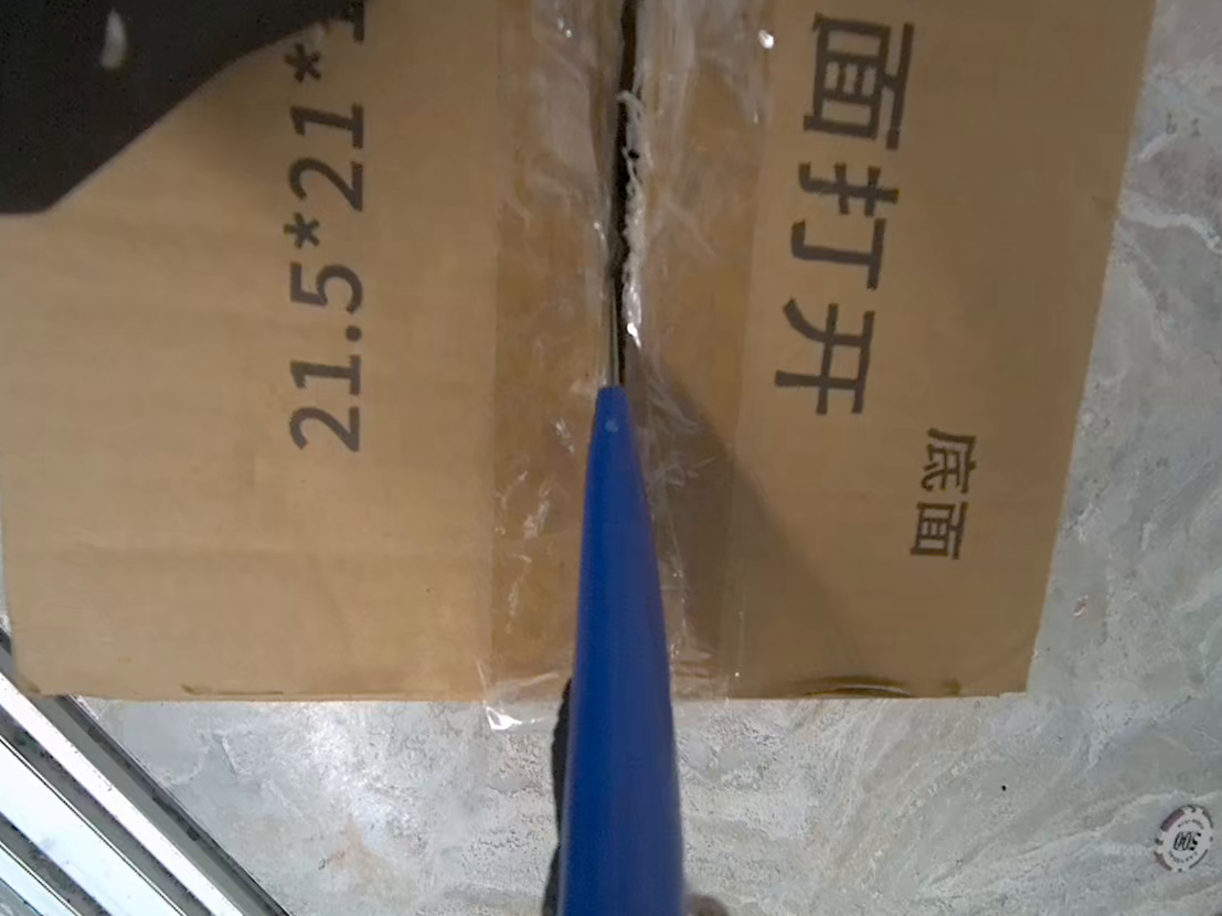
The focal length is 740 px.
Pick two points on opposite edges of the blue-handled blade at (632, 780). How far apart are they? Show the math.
Actual size ~ 1.2 cm
Endpoints: (567, 782), (677, 780)
Size in the image = sqrt((677 - 567)**2 + (782 - 780)**2) = 110 px
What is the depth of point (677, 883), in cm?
8.1
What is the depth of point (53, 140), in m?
0.082
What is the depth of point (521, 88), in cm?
13.4
